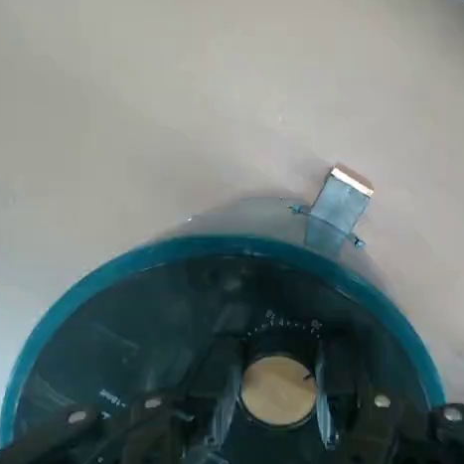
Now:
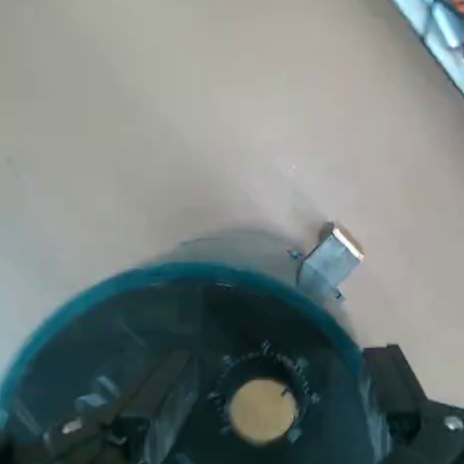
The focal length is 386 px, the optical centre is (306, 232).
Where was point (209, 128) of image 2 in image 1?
[179, 100]
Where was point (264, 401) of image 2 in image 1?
[281, 379]
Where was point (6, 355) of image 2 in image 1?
hidden
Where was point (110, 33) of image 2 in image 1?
[46, 24]
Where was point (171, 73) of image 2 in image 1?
[122, 50]
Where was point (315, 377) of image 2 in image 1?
[337, 337]
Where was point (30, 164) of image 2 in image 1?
[13, 187]
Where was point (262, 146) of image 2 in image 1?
[240, 103]
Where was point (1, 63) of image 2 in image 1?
out of view
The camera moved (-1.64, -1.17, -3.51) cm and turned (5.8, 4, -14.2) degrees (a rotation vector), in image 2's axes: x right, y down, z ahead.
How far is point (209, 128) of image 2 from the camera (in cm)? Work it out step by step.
In image 1: (179, 100)
Lens distortion: small
With the camera's turn undone = (179, 100) rotated by (-5.8, -4, 14.2) degrees = (185, 110)
Shift in x = 185 - 209 = -24 px
Pixels from centre = 185 - 306 = -121 px
Depth = (focal length × move right - pixels from centre × move ahead) / shift = (386 × (-1.64) - (-121) × (-3.51)) / (-24) = (-633.04 - 424.71) / (-24) = -1057.75 / (-24) = 44.1 cm
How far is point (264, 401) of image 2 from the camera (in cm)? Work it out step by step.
In image 1: (281, 379)
Lens distortion: small
With the camera's turn undone = (281, 379) rotated by (-5.8, -4, 14.2) degrees = (210, 412)
Shift in x = 210 - 264 = -54 px
Pixels from centre = 210 - 306 = -96 px
Depth = (focal length × move right - pixels from centre × move ahead) / shift = (386 × (-1.64) - (-96) × (-3.51)) / (-54) = (-633.04 - 336.96) / (-54) = -970 / (-54) = 18.0 cm
